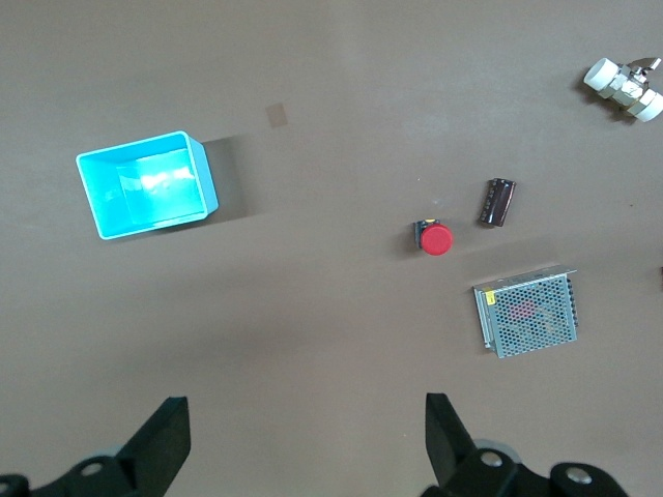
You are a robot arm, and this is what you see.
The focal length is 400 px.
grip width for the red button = 39 millimetres.
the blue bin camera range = 564 millimetres.
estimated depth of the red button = 491 millimetres.
